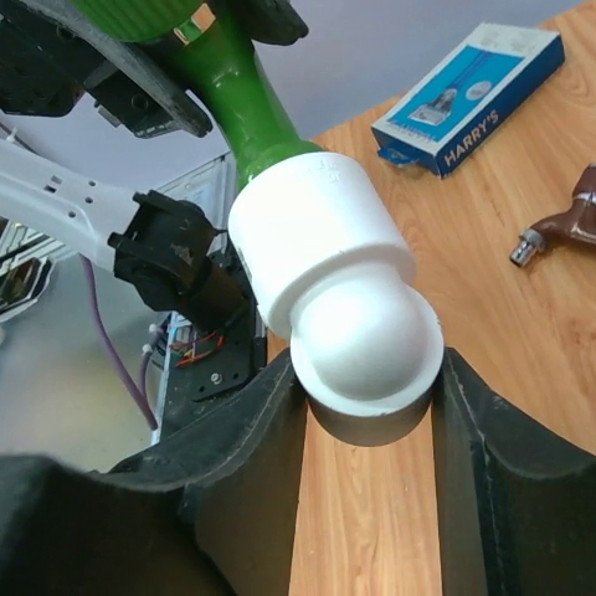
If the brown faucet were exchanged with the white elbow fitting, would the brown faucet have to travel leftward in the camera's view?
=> yes
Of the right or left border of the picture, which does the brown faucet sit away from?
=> left
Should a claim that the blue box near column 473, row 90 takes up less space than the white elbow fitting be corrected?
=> yes
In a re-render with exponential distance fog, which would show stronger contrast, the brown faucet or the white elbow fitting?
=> the white elbow fitting
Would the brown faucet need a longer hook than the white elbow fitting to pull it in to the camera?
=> yes
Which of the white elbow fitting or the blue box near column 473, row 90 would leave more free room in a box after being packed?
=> the white elbow fitting
